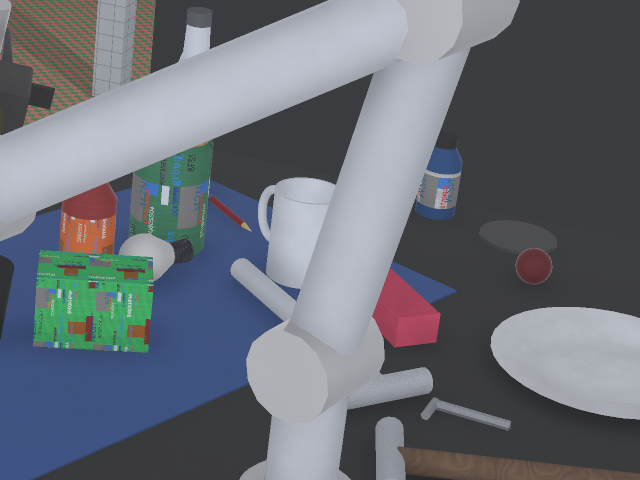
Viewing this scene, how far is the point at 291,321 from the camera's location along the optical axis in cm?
138.1

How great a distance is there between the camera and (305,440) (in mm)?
1401

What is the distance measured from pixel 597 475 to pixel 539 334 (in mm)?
312

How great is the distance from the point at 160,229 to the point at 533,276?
43.5 centimetres

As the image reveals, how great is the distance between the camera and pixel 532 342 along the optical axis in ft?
5.99

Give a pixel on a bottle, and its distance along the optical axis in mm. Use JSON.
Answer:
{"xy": [440, 180], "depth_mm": 2109}

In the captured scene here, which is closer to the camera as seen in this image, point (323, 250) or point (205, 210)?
point (323, 250)

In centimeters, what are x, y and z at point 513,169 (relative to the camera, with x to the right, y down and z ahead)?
(25.4, -9.2, 221.5)

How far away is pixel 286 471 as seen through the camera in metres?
1.42

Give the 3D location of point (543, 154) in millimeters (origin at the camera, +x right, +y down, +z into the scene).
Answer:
(290, -111, 2196)

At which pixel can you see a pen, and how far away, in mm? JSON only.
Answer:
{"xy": [228, 212], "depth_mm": 2052}

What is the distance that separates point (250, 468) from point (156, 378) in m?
0.23

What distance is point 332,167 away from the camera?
2290mm

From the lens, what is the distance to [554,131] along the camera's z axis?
2.18m

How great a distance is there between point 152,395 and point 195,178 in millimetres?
332

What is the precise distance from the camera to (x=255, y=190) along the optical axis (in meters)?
2.15

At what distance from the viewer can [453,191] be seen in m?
2.12

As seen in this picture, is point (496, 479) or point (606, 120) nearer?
point (496, 479)

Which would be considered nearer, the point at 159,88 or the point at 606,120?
the point at 159,88
